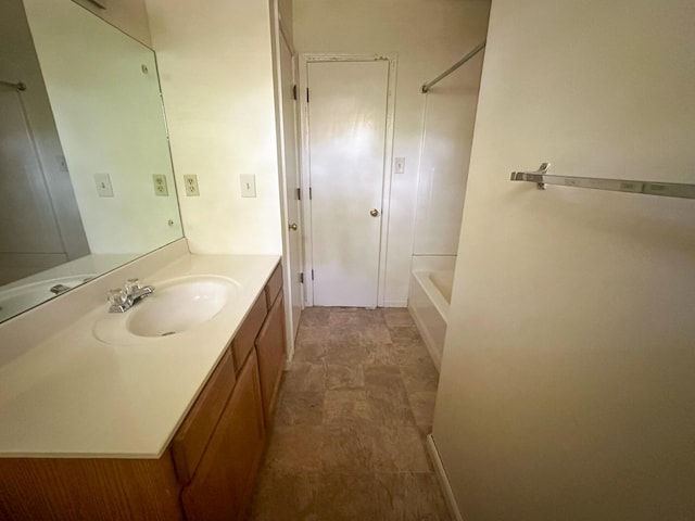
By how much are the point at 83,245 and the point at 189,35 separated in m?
1.10

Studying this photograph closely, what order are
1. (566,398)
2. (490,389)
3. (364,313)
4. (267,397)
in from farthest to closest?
(364,313), (267,397), (490,389), (566,398)

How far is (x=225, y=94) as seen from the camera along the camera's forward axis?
1364mm

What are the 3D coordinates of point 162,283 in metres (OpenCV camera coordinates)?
(-0.83, 0.10, 1.20)

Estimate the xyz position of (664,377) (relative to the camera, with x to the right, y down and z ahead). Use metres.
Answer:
(0.49, 0.18, 0.41)

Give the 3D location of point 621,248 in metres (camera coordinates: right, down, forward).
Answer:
(0.48, -0.02, 0.47)

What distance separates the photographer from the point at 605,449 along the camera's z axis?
0.50 m

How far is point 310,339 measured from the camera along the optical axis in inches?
87.4

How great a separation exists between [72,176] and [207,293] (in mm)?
659

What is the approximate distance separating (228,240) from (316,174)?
3.50ft

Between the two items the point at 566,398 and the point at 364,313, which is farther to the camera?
the point at 364,313

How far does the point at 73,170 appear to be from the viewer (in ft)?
3.34

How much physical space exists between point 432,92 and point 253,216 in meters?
1.75

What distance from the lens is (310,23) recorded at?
79.2 inches

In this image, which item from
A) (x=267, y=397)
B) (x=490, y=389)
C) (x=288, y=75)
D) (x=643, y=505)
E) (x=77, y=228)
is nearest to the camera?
(x=643, y=505)

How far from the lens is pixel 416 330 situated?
2357 millimetres

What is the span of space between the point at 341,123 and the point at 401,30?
0.78m

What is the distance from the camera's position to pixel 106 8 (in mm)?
1099

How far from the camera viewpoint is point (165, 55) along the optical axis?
1.32m

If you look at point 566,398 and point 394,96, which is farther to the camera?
point 394,96

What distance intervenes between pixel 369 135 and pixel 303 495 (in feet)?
7.75

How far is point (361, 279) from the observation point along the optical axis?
263cm
